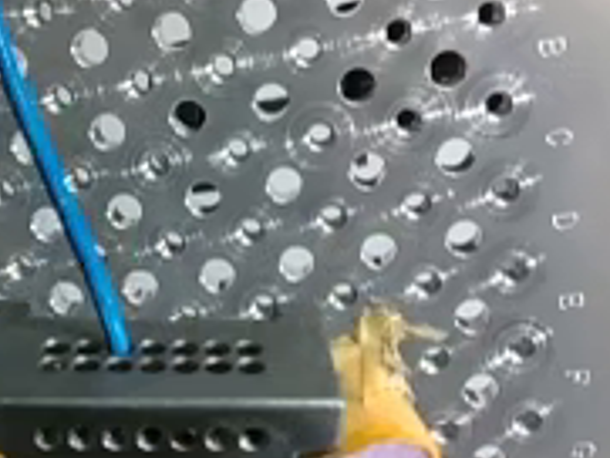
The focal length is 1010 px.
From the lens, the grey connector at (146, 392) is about 4 inches away.
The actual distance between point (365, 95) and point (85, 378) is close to 6 inches.
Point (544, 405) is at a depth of 10 inches.
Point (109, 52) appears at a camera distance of 9 inches.
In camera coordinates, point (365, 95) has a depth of 10 inches.
